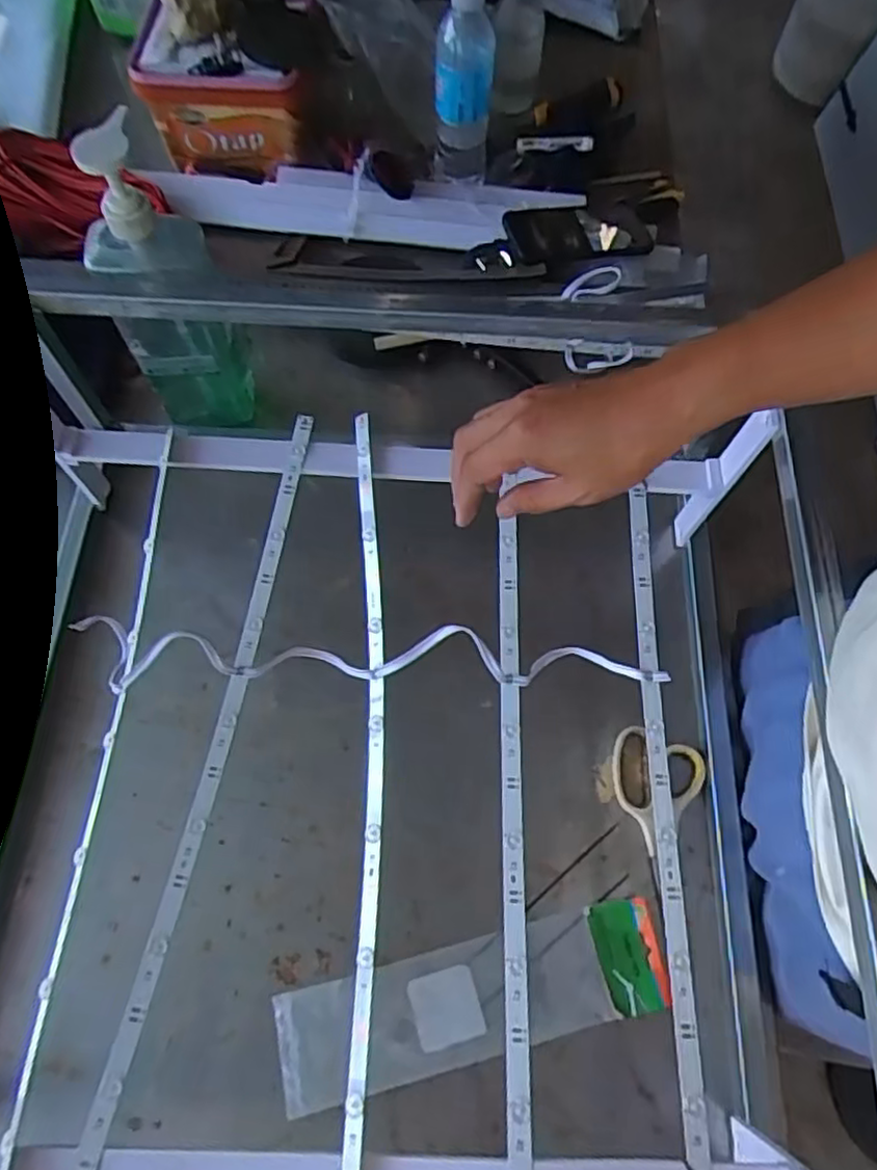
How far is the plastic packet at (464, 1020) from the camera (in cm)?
52.5
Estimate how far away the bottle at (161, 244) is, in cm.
58.9
